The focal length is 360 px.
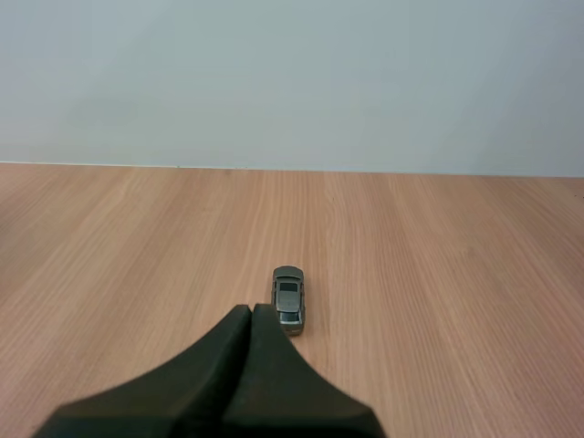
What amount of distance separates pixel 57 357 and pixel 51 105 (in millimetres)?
351

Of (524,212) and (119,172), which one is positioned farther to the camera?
(119,172)

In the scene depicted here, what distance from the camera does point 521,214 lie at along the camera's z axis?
404mm

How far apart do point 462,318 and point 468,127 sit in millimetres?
273

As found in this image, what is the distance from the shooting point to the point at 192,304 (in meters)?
0.290

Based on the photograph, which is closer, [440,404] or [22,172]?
[440,404]

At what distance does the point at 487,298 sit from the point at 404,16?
30.1cm

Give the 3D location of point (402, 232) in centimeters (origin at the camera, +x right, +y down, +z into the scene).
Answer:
(11.5, 1.0, 37.4)

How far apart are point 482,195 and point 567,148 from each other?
0.140 meters

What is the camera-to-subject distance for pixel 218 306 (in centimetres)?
29.0

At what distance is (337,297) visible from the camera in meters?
0.299

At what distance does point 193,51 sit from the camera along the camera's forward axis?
1.334 ft

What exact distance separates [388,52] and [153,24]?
0.871ft

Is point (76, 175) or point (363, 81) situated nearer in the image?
point (363, 81)

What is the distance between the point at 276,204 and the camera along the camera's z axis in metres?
0.416

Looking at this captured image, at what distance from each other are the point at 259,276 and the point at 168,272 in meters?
0.083

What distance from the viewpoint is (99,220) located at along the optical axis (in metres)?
0.388

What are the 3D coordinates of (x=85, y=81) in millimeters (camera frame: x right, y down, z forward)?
(-257, -174, 432)

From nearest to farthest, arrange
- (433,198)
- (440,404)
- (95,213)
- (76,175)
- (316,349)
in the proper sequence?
1. (440,404)
2. (316,349)
3. (95,213)
4. (433,198)
5. (76,175)

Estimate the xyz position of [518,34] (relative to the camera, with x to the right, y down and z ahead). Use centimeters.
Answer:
(24.6, -20.7, 38.4)

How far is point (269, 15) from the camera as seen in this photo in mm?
382

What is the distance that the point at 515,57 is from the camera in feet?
1.303

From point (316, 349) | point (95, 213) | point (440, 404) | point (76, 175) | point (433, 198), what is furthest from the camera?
point (76, 175)
